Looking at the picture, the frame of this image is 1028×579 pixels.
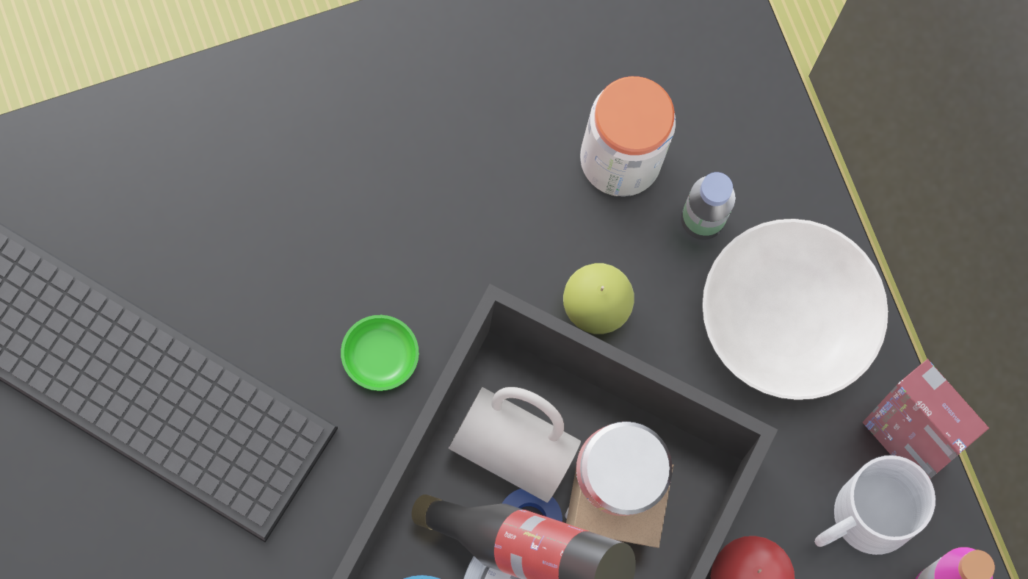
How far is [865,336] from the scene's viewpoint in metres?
2.388

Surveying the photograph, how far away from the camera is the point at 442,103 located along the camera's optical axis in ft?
8.057

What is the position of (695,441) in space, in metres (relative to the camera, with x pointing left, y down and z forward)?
(-0.177, 0.148, 2.375)

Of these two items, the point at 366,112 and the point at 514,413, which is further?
the point at 366,112

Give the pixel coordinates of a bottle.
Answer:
[526, 541]

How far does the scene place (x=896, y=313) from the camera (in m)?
2.426

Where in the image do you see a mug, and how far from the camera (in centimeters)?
(882, 506), 236.8 centimeters

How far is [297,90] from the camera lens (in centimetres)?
245.0

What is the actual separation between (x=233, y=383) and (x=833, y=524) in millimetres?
595

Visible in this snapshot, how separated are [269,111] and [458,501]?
437mm

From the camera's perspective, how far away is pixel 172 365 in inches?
92.54

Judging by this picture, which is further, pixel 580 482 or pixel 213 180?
pixel 213 180

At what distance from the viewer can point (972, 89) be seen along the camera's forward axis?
9.108ft

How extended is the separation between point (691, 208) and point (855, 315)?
0.196 meters

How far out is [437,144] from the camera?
2.444m

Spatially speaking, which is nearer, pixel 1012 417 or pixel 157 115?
pixel 157 115

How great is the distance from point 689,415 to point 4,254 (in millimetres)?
680

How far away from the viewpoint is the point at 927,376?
7.341 feet

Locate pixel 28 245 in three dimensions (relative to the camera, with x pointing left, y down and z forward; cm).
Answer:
(47.2, -4.3, 237.7)
